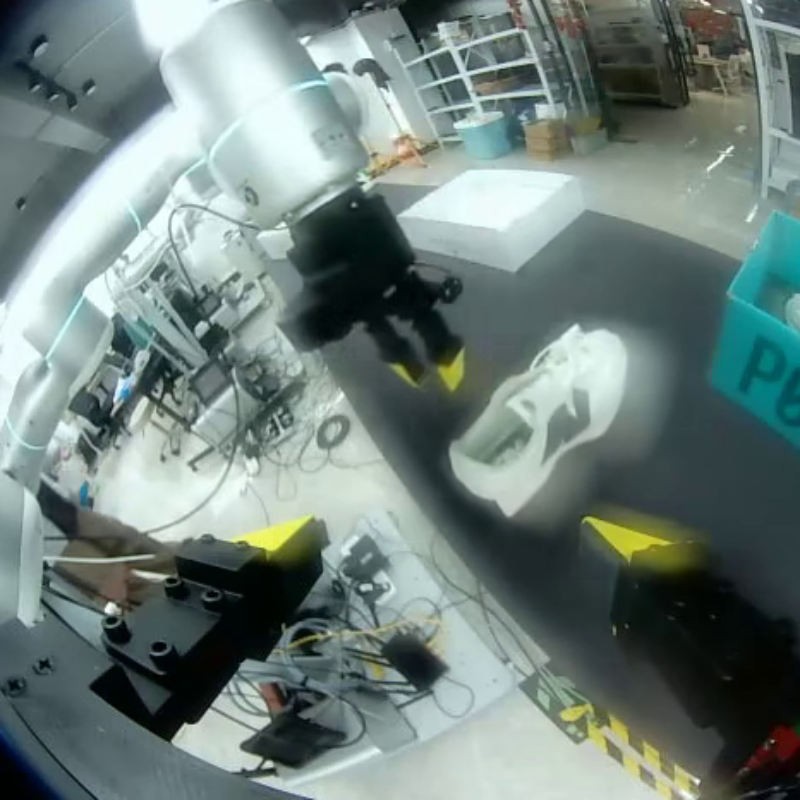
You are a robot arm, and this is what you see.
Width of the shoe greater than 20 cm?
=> No
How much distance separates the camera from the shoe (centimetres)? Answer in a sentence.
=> It's 39.1 cm away.
